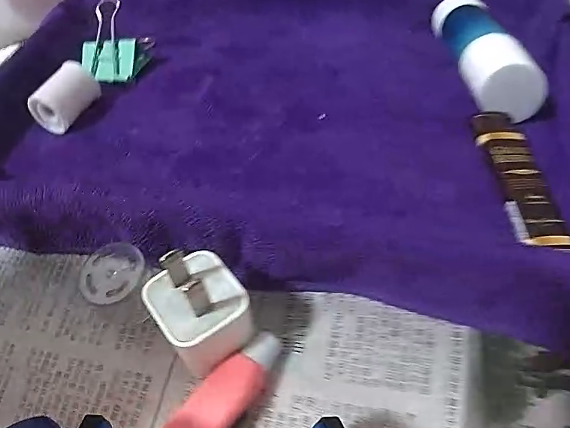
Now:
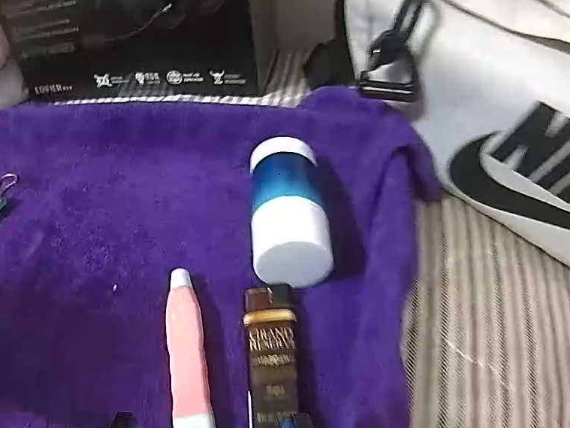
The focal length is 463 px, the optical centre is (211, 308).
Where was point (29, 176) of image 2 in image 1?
[170, 37]
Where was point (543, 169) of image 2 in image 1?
out of view
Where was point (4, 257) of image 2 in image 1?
[161, 103]
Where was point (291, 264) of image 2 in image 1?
[517, 89]
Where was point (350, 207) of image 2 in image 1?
hidden
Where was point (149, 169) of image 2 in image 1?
[316, 27]
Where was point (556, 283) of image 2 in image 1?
out of view
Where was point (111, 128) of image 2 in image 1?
out of view
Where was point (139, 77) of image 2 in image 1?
out of view
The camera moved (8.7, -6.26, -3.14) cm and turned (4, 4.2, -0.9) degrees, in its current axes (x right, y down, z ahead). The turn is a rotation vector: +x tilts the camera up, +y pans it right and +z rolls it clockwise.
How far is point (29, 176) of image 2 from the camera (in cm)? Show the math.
Match in image 1: (170, 37)
Lens distortion: too large to triangulate
Depth ≈ 30.3 cm
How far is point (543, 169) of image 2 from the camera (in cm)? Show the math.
Match in image 1: out of view, so can't triangulate
Depth ≈ 16.8 cm
